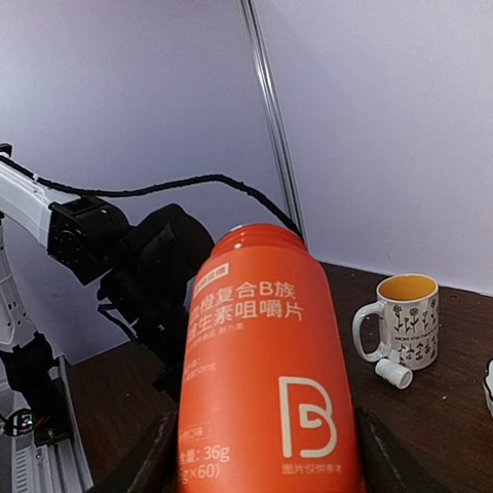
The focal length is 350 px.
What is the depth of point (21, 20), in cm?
53.6
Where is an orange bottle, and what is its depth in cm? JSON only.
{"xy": [267, 425], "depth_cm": 7.1}
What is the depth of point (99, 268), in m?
0.318
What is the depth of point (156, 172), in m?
0.791
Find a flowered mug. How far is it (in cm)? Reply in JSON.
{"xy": [406, 307], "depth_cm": 41.3}
